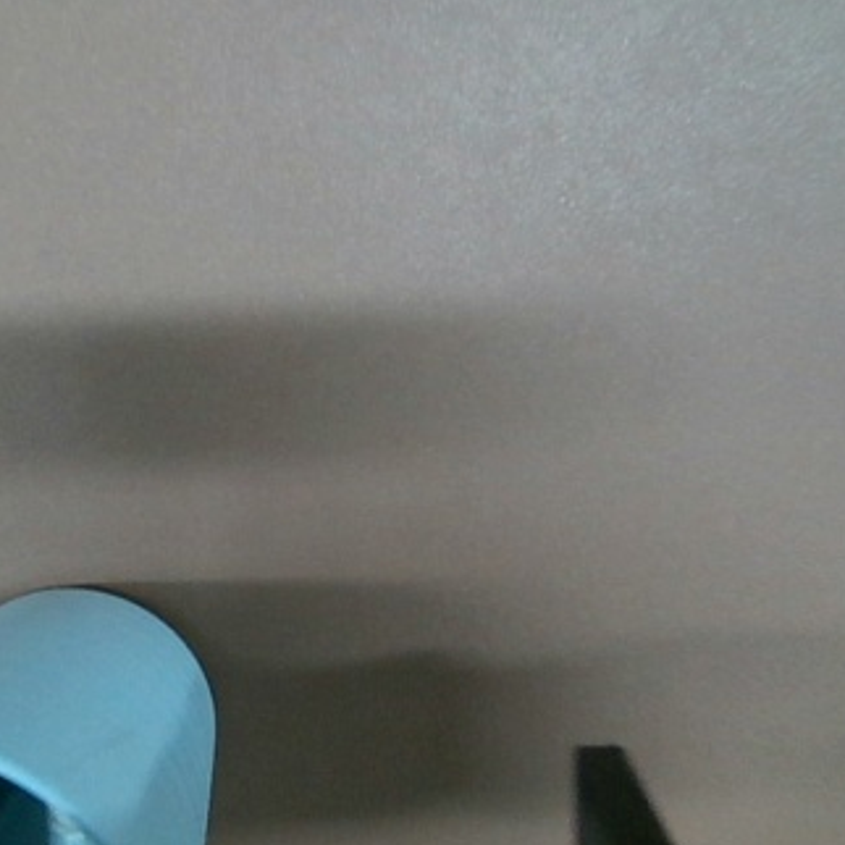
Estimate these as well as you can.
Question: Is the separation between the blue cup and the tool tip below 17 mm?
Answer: no

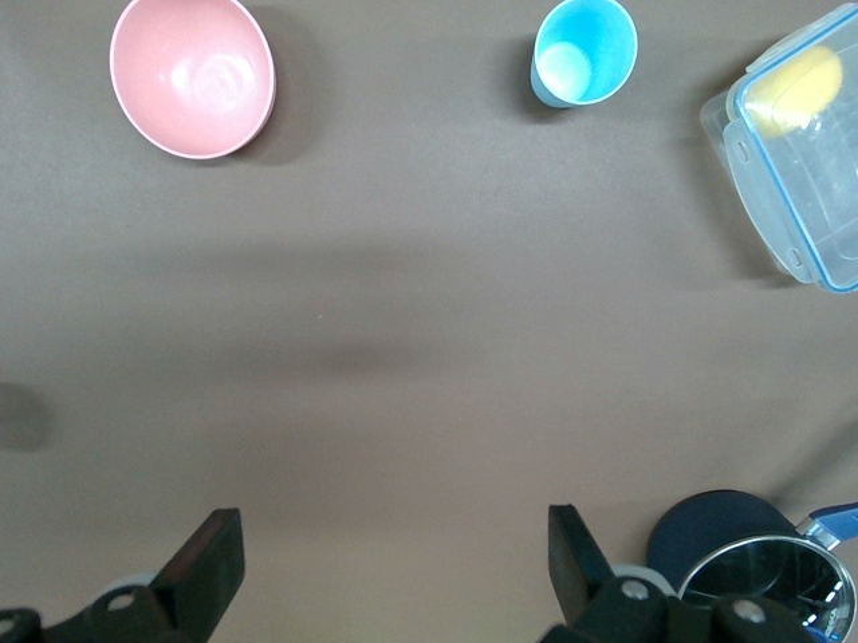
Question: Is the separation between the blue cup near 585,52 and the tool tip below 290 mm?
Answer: no

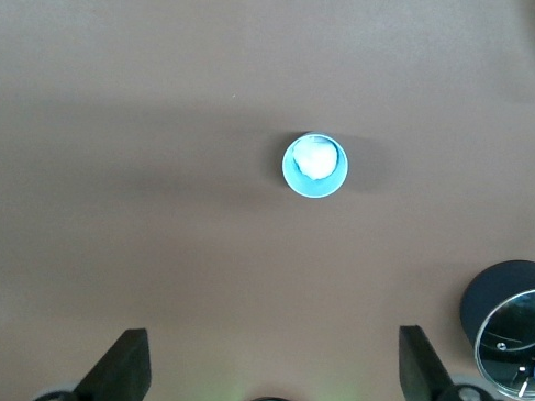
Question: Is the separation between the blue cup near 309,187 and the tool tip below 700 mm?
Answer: yes

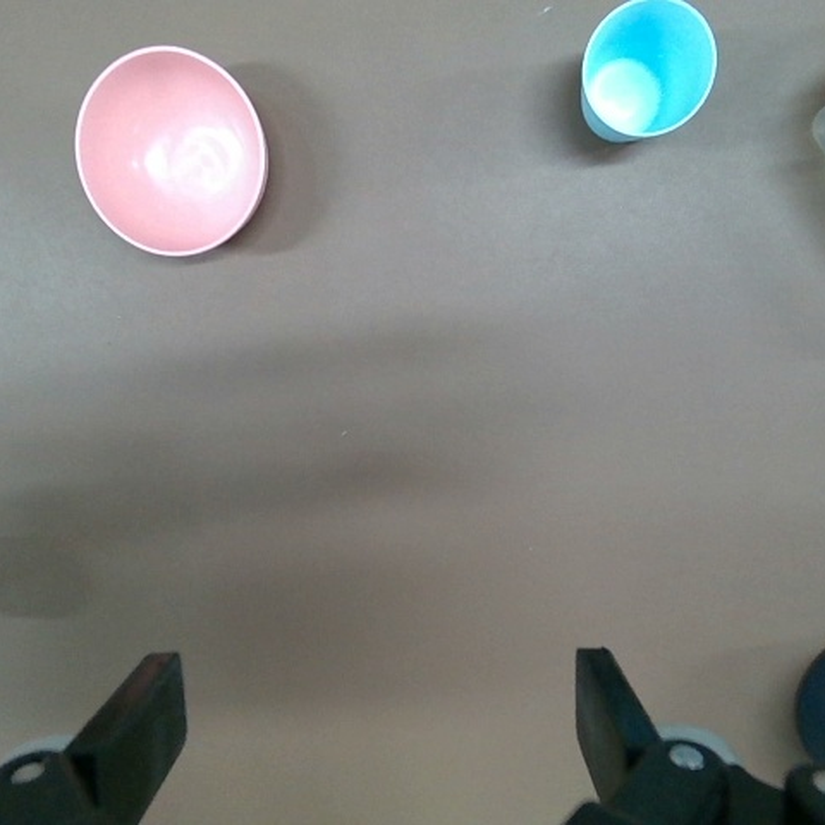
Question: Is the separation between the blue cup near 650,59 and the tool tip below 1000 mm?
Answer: yes

